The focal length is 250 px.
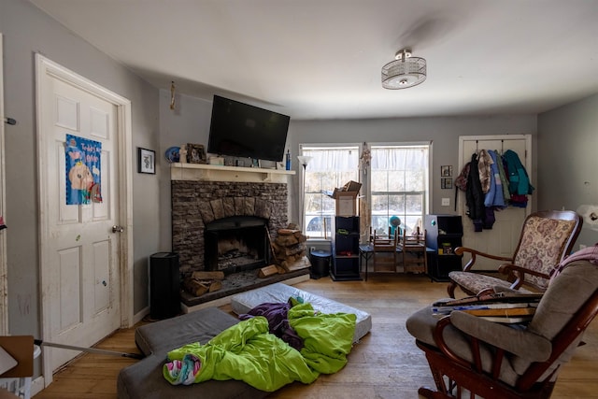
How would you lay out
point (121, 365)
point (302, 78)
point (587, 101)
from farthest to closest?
point (587, 101) → point (302, 78) → point (121, 365)

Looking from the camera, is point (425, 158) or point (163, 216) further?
point (425, 158)

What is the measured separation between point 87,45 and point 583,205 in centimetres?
550

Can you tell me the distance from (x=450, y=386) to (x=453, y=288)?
4.00 feet

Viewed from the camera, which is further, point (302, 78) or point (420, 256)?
point (420, 256)

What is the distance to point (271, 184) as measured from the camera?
12.1ft

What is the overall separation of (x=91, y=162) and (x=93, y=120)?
356mm

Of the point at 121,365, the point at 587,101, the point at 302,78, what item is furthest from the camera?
the point at 587,101

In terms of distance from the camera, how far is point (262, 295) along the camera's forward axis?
2670 mm

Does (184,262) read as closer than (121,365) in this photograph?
No

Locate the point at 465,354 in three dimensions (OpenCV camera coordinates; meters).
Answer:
(0.84, 0.78, 1.25)

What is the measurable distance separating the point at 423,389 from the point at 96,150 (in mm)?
2971

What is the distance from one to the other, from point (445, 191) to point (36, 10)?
4.70 metres

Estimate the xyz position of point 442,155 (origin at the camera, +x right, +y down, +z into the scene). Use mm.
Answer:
(2249, -688, 3883)

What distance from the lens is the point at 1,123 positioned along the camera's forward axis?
4.47 feet

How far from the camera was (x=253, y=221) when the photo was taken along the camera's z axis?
3498 mm

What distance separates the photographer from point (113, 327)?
2248 mm

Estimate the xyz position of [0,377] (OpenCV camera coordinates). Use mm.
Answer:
(-1325, 792, 1100)

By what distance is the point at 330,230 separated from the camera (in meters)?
4.03

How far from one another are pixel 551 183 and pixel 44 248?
18.6 ft

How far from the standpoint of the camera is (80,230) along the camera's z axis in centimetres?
193

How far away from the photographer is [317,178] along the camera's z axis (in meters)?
4.07

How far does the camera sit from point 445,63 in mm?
2236
